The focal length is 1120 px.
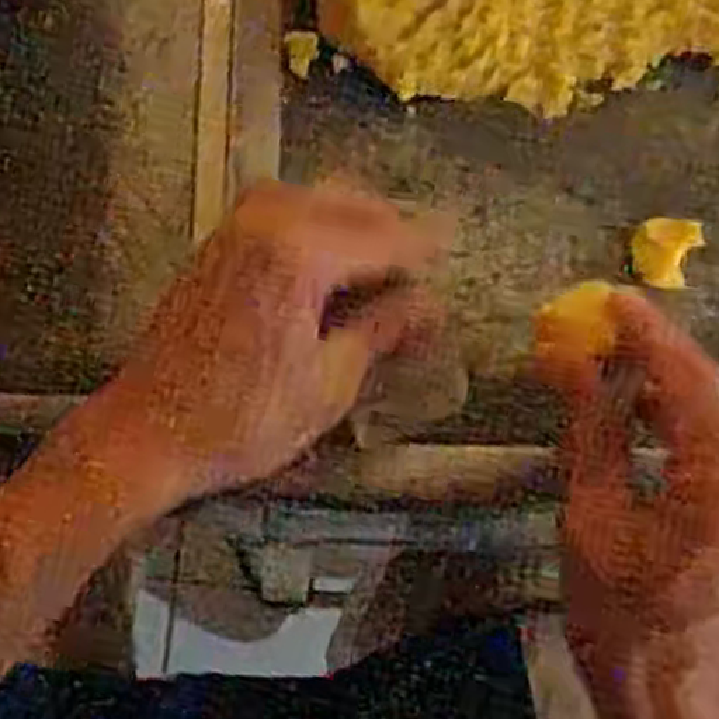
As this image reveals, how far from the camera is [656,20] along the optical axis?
19.71 inches

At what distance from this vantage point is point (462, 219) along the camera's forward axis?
1.572ft

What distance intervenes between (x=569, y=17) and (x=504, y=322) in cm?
14.2

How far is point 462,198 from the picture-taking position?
48.2 cm

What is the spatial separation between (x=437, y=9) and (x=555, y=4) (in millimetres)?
52

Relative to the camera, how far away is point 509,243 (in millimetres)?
479

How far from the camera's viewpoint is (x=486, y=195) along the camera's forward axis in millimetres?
486

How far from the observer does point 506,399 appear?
0.453 metres

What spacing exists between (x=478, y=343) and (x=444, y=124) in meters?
0.101

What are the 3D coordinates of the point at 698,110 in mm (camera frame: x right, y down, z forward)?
(148, -109, 504)

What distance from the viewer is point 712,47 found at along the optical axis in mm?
505

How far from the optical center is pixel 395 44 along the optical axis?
48.5 cm

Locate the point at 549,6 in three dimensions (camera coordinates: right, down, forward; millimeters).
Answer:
(82, -154, 495)

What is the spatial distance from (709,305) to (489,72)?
0.445ft

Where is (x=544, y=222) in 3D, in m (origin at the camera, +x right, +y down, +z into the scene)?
(0.078, -0.059, 0.486)

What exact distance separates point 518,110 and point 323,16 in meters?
0.095

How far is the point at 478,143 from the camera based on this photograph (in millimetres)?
491

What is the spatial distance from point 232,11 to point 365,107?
0.081m
